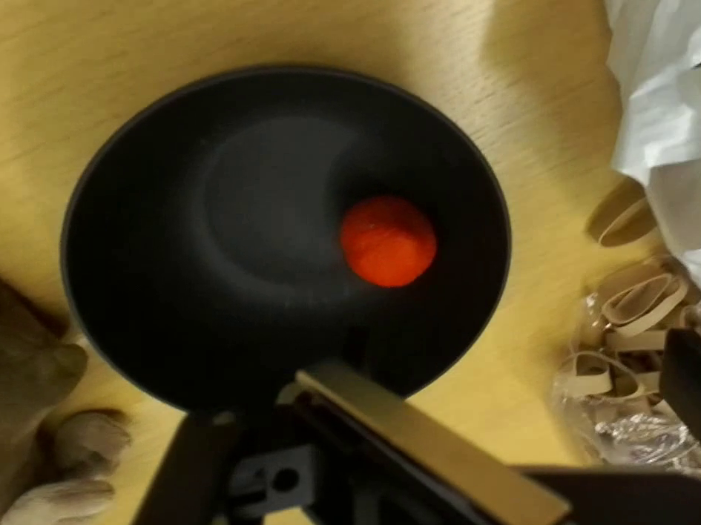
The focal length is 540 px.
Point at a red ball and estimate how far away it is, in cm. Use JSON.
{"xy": [388, 242], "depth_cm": 23.9}
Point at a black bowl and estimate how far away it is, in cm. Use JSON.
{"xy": [265, 215], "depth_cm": 26.3}
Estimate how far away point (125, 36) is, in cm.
21.1
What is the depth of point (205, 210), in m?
0.26
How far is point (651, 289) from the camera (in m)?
0.34
